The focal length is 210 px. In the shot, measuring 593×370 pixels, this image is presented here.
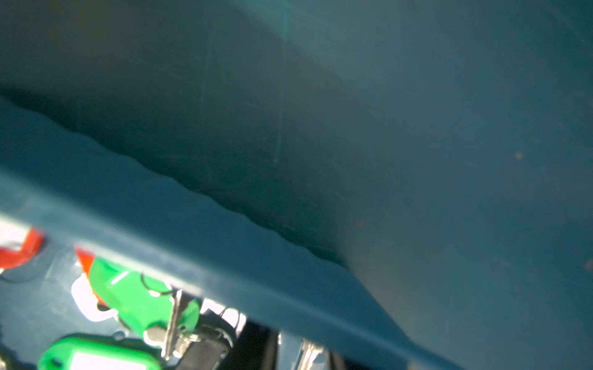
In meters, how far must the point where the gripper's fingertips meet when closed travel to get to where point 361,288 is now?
0.029

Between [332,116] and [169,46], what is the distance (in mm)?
74

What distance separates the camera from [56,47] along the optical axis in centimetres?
7.8

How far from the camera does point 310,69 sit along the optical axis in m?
0.096

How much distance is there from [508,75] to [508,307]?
0.133m

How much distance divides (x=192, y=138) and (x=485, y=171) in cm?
15.6

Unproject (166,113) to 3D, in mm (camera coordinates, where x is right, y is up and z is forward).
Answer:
(-53, 25, 86)

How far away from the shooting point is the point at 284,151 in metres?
0.096

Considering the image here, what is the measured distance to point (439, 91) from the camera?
0.109 metres

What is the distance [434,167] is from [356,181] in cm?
4.6

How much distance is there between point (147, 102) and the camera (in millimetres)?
84

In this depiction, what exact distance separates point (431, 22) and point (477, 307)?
0.156m

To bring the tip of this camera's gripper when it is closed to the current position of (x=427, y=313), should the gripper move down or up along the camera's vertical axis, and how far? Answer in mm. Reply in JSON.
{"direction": "down", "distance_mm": 23}

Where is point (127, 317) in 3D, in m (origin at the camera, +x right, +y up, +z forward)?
(-0.071, -0.055, 0.087)

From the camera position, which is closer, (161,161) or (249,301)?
(249,301)

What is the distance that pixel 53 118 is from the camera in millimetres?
79

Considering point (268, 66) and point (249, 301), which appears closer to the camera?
point (249, 301)

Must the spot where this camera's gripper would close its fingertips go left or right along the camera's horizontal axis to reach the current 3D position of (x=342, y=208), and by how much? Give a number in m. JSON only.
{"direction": "right", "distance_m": 0.019}

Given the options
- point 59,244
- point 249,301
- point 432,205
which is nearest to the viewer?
point 249,301

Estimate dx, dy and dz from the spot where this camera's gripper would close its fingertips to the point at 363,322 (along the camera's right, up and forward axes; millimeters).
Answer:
(19, 5, -23)

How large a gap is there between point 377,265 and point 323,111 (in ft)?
0.263

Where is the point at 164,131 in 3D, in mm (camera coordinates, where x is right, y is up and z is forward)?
(-54, 18, 86)

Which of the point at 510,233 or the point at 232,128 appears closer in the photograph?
the point at 232,128

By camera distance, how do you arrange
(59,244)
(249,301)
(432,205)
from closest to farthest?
(249,301) < (59,244) < (432,205)

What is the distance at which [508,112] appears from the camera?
11.7 cm

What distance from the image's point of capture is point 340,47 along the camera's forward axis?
0.098 metres

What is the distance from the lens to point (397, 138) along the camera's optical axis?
0.351 feet
